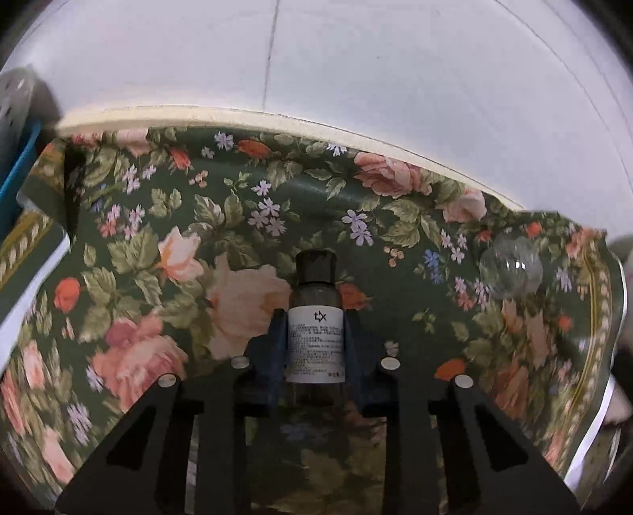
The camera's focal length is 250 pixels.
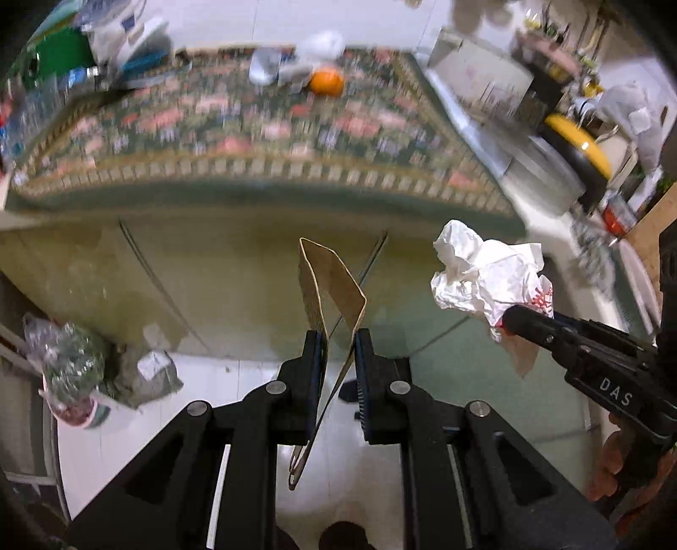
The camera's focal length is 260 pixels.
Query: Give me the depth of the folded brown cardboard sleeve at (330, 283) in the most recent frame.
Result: 14.6cm.
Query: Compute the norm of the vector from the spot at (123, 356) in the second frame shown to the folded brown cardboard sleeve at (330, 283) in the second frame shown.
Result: 88.6cm.
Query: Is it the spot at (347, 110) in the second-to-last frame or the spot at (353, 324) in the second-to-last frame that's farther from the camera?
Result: The spot at (347, 110) in the second-to-last frame.
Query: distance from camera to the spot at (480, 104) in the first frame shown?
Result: 14.2cm.
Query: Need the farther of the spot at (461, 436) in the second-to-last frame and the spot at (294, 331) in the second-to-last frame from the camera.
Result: The spot at (294, 331) in the second-to-last frame.
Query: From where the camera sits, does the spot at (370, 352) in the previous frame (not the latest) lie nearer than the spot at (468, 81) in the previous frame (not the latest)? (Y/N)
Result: Y.
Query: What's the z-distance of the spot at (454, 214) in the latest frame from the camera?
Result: 24.5cm.
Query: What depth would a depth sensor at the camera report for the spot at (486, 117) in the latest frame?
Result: 30.7cm.
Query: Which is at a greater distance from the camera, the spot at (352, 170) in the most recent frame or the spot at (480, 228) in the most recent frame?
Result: The spot at (480, 228) in the most recent frame.
